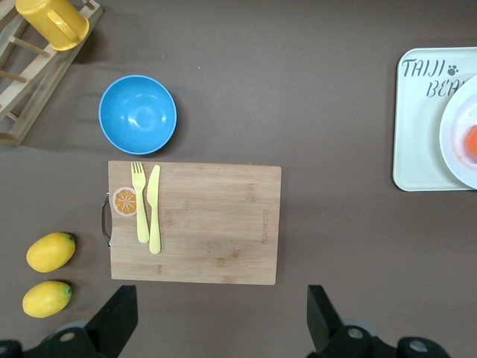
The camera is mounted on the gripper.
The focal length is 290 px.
- To put the orange at column 124, row 195 dead centre, is aiming the camera a bit more to the left the correct fix?
= yes
- After setting the jaws for the orange at column 124, row 195 and then reaching for the blue bowl at column 138, row 113, is the jaw gap too wide or too narrow?
= too narrow
